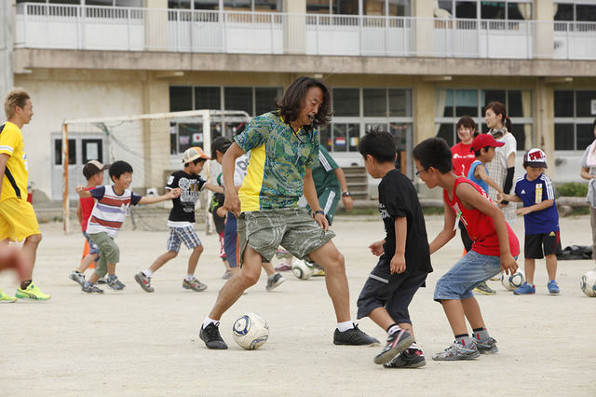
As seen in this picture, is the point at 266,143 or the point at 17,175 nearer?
the point at 266,143

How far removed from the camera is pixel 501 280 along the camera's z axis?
53.1 ft

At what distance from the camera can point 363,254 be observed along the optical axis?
2405 centimetres

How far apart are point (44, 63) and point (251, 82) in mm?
8418

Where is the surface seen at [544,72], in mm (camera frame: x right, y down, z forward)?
(8515, -4362, 55478)

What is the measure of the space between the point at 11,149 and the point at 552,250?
5250mm

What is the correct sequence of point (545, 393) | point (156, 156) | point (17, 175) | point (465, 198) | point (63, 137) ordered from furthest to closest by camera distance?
point (156, 156) > point (63, 137) > point (17, 175) > point (465, 198) > point (545, 393)

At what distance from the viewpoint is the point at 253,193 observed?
35.2 feet

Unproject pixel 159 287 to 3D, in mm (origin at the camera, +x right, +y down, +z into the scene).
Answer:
(-1518, 976, 17619)

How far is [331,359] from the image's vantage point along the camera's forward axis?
389 inches

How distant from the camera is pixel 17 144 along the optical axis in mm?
14627

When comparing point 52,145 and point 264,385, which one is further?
point 52,145

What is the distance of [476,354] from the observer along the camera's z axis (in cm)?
973

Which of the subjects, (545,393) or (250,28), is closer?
(545,393)

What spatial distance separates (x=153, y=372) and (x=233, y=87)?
42.6m

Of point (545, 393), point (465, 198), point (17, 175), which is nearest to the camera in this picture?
point (545, 393)

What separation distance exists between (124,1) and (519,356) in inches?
1589

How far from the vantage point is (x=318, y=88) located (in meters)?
10.7

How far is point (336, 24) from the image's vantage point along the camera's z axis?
53.1m

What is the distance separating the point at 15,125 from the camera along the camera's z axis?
14.8 meters

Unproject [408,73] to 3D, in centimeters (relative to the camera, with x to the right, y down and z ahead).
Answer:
(361, -410, 5255)

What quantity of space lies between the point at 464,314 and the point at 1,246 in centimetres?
610

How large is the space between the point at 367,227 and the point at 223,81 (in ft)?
57.3
